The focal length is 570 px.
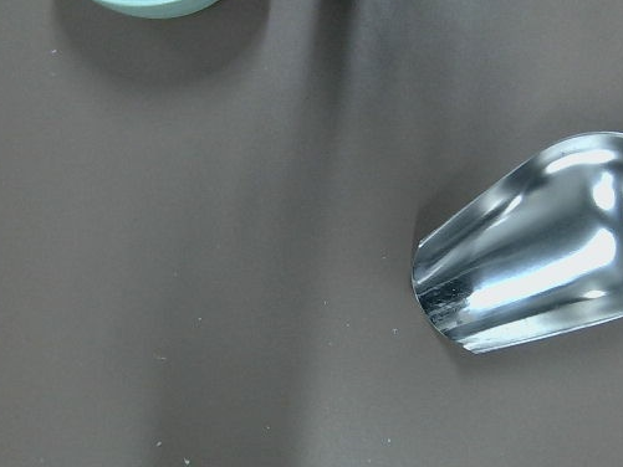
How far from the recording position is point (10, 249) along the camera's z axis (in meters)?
0.351

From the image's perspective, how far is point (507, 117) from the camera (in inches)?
13.52

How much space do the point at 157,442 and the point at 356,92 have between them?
0.786 ft

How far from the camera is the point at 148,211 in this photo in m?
0.349

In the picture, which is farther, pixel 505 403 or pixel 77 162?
pixel 77 162

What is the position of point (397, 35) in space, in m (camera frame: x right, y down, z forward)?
(0.052, -0.121, 0.351)

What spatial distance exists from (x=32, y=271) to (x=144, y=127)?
110 millimetres

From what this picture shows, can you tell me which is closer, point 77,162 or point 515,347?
point 515,347

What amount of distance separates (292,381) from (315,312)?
4.3cm

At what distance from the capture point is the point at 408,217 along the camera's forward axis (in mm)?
341

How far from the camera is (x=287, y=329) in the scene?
33.9 cm

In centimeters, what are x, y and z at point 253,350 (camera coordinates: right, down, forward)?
(-3.4, 6.9, 33.8)

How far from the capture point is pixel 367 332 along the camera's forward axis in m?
0.336

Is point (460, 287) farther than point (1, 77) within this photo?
No

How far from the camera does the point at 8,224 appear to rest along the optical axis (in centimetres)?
35.3

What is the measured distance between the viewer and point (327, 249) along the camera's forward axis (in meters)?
0.342

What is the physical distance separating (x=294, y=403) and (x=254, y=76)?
0.198 metres

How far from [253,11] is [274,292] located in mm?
173

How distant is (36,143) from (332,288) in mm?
202

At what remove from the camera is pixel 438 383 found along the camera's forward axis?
331 mm

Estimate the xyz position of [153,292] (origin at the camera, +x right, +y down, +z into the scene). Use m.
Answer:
(-0.094, 0.035, 0.345)
